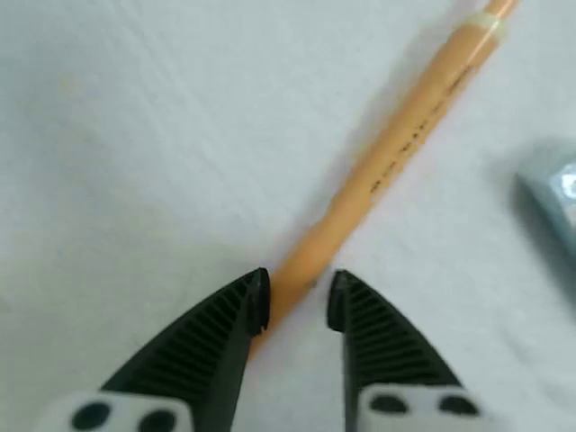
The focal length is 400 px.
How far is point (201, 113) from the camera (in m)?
0.137
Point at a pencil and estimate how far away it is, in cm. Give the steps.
Location: (396, 162)
Edge pixels: (367, 147), (400, 172)
Span in the image = sqrt((400 - 367)^2 + (172 - 147)^2) = 41 px
True span: about 1.3 cm
Depth = focal length * true span / span in the image = 400 * 1.3 / 41 = 12.7 cm
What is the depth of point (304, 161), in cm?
13.8
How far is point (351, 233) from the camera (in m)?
0.142
